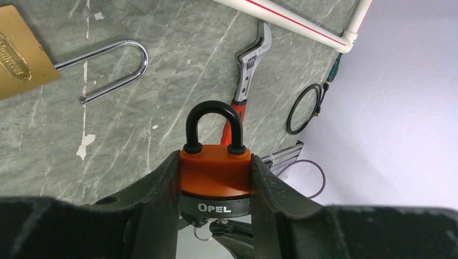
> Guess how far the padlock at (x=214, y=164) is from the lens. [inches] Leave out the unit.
5.2
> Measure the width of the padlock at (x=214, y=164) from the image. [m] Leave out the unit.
0.040
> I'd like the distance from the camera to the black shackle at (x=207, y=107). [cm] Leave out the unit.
12.5
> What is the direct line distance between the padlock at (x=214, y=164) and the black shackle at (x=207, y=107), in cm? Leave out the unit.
3.2
